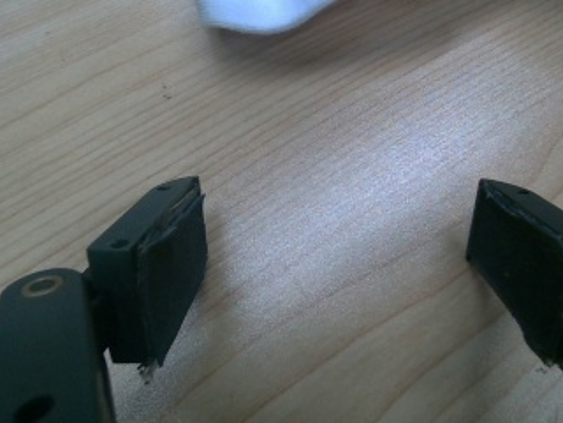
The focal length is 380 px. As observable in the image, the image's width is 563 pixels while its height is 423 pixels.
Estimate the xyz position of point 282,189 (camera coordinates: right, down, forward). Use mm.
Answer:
(1, -6, 110)

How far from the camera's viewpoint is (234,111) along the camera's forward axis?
120 mm

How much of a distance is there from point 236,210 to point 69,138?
57 mm

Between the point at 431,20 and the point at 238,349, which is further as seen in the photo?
the point at 431,20

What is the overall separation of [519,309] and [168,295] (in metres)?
0.069

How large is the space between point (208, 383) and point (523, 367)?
78mm

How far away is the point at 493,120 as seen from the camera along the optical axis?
0.112 m

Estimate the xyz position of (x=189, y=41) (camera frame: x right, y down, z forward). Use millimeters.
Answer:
(-30, -57, 130)

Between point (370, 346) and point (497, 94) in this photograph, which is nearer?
point (370, 346)

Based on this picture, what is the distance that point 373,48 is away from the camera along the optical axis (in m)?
0.124

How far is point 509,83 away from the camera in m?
0.116

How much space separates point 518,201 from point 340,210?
47mm

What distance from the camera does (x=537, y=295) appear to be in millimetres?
65

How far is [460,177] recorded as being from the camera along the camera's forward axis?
4.22 inches

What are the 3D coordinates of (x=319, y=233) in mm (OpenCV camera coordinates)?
(11, 6, 105)

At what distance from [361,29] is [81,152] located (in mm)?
97

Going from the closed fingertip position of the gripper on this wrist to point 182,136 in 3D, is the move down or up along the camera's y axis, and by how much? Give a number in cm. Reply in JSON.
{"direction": "up", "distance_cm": 1.8}

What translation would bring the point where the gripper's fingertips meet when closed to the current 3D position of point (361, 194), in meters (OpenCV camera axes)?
(0.009, 0.000, 0.001)

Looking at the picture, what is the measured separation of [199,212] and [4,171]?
0.226 ft

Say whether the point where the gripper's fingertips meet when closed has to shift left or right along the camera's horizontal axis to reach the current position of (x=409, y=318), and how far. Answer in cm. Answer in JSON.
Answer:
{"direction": "right", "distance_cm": 1.9}

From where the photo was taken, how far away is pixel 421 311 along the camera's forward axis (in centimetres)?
9.6

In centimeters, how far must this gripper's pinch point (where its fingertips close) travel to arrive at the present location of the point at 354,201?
0.7

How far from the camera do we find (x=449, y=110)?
114 millimetres

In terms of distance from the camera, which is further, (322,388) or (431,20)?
(431,20)

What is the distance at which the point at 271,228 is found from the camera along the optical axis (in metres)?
0.106
